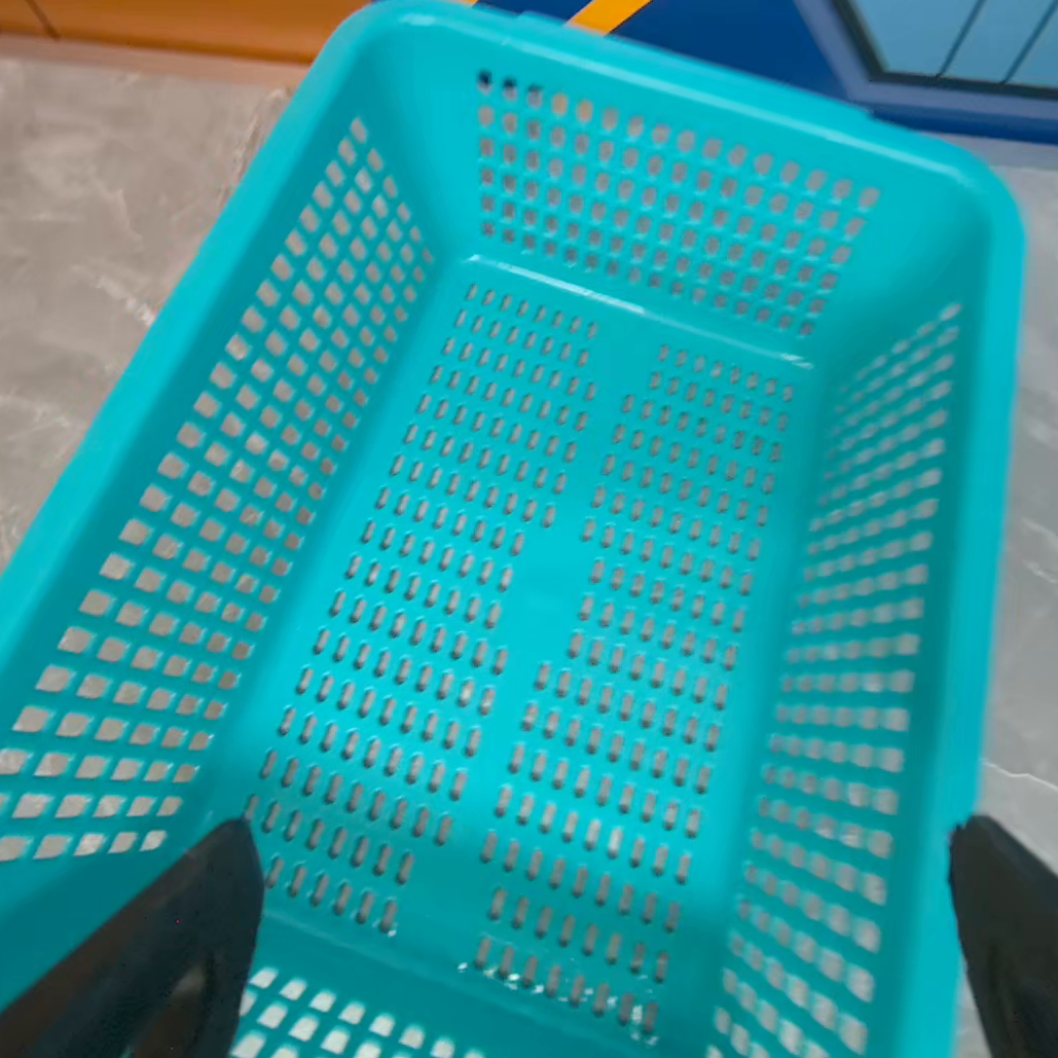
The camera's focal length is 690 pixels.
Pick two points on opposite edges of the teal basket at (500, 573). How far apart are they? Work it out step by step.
Physical size: about 27.3 cm
Edges: (27, 539), (991, 629)
Size in the image = sqrt((991 - 27)^2 + (629 - 539)^2) = 968 px
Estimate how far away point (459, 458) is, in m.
0.322
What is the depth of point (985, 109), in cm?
41.4
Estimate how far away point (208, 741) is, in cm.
26.4
